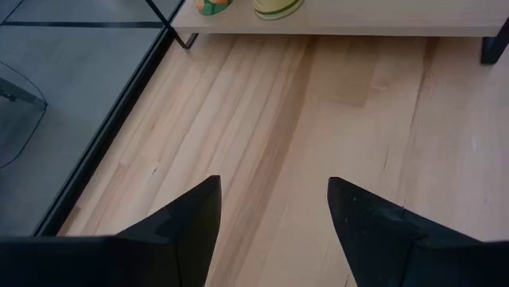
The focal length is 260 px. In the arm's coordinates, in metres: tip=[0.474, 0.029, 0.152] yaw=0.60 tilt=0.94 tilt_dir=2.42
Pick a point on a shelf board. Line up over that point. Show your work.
Shelf board: pixel (474, 18)
Where the gripper would land: (322, 251)
Error right in the picture ≈ 0.165 m
Error up in the picture ≈ 0.176 m
Picture right, in the arm's axes = (cos(yaw), sin(yaw)) = (cos(0.60), sin(0.60)) = (0.825, 0.565)
Picture up, in the arm's axes = (-sin(yaw), cos(yaw)) = (-0.565, 0.825)
Move = error right * picture right + error up * picture up = 0.165 * (0.825, 0.565) + 0.176 * (-0.565, 0.825) = (0.037, 0.238) m
Goal = tip + move = (0.474, 0.029) + (0.037, 0.238) = (0.511, 0.267) m
Length of the move = sqrt(0.037^2 + 0.238^2) = 0.241 m
Lined up before moving (within 0.02 m)? 0.241 >= 0.02, so no
